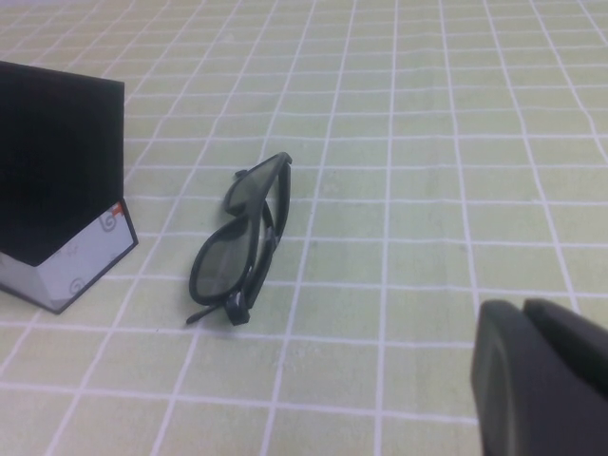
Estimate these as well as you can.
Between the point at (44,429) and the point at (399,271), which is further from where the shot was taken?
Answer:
point at (399,271)
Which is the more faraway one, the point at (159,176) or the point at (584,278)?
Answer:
point at (159,176)
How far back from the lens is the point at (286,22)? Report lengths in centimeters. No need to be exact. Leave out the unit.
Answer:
68
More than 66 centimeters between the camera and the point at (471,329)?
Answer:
No.
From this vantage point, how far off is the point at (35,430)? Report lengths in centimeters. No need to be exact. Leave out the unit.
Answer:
28
